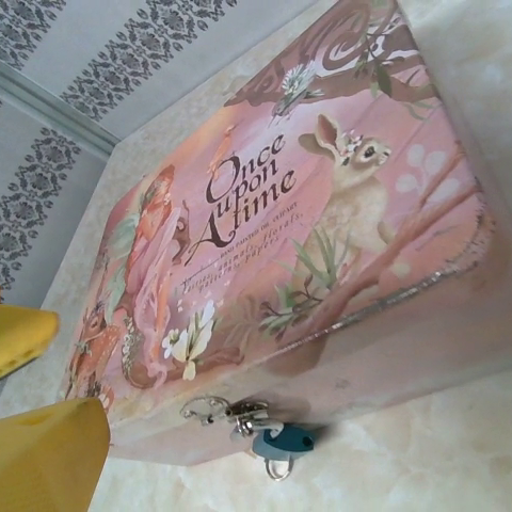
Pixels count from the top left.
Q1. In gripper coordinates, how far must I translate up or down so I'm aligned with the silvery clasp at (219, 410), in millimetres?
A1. 49 down

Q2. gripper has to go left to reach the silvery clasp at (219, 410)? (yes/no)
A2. Yes

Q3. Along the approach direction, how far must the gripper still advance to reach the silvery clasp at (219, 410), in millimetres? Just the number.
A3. 51

